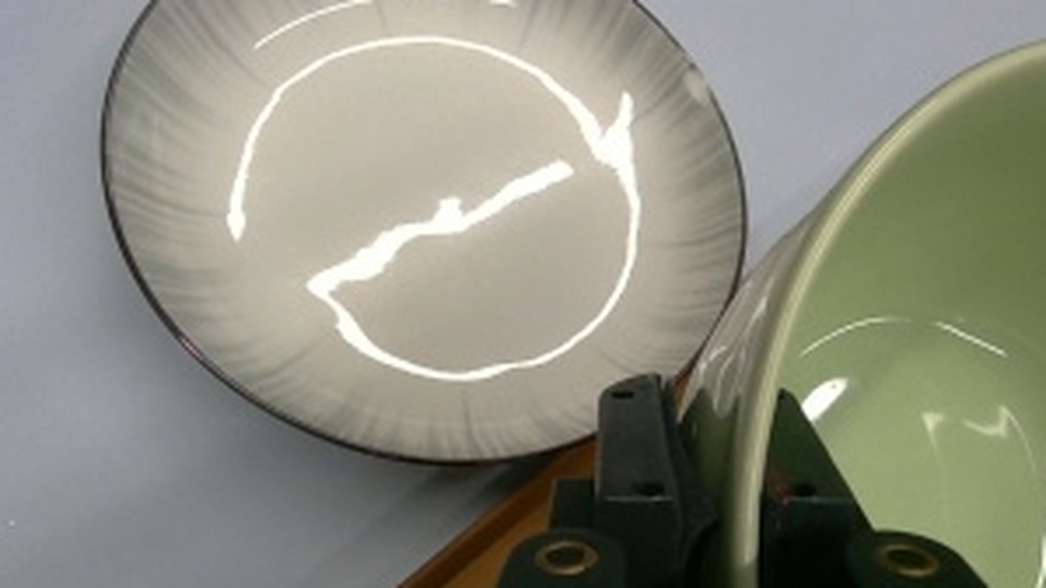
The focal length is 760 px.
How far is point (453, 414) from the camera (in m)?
0.218
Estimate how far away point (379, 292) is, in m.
0.228
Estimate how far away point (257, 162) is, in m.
0.226
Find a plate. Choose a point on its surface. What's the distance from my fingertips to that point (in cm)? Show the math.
Where the fingertips would meet: pixel (680, 453), depth ≈ 11.4 cm
Plate: pixel (421, 166), depth ≈ 24.5 cm
Forward = object depth − fingertip depth = 24.5 − 11.4 = 13.1 cm
Right of the fingertips ≈ -7.2 cm
Down from the fingertips ≈ -8.4 cm
Straight-line distance = √(forward² + right² + down²) = √(13.1² + (-7.2)² + (-8.4)²) = 17.1 cm
